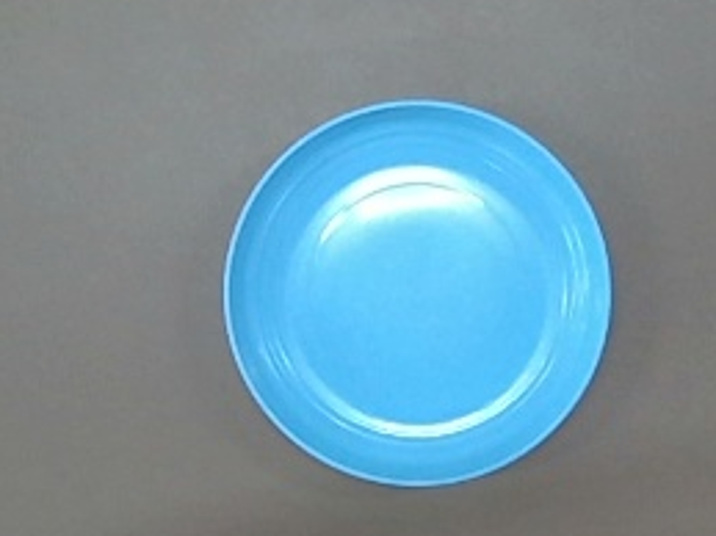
(1) Give your best guess for how wide the empty blue plate is. In centimeters, please.
Solution: 19.7 cm
